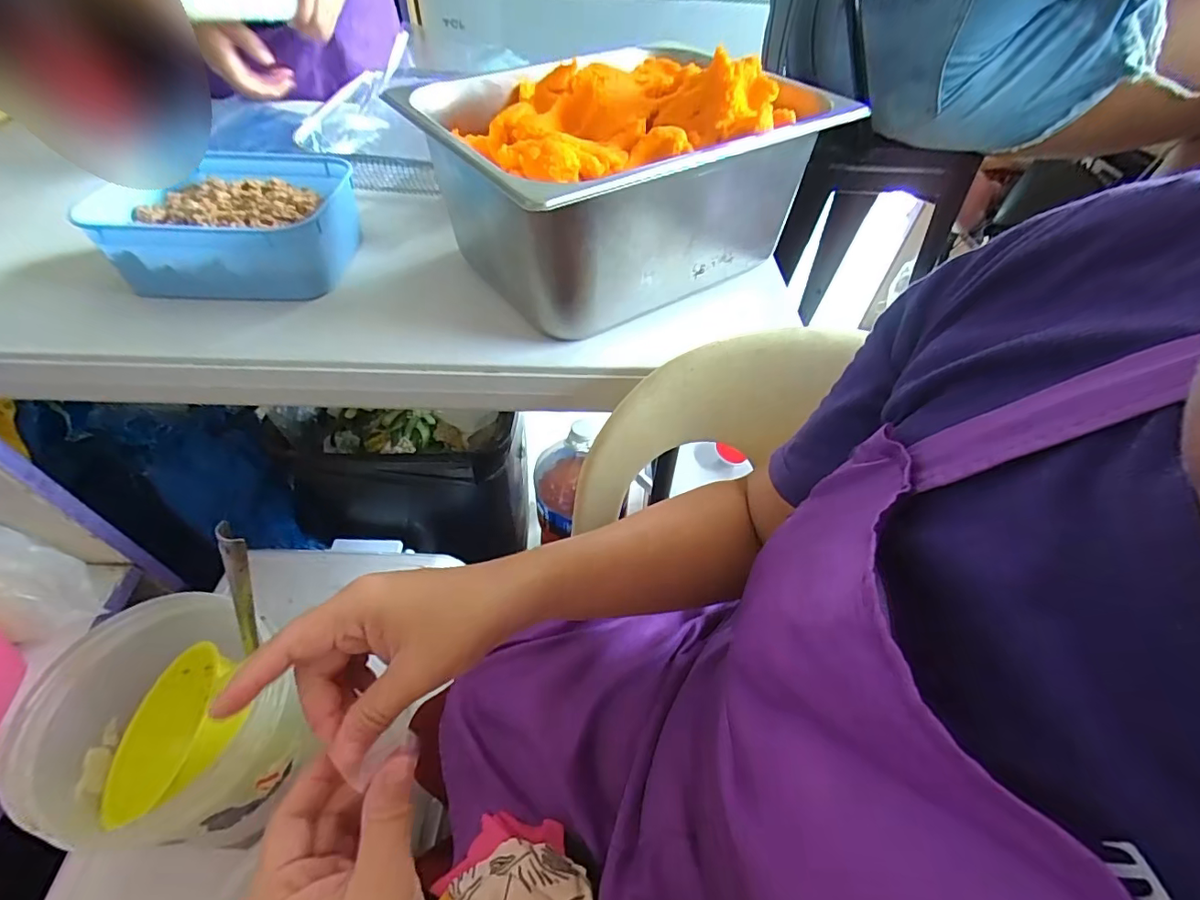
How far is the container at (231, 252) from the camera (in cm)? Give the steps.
Edge pixels: (68, 218), (361, 226)
True size ≈ 27.4 cm
Apparent size = √((361 − 68)² + (226 − 218)²) = 293 px
Focal length ≈ 520 px
Depth = focal length × true size / apparent size = 520 × 27.4 / 293 = 48.6 cm
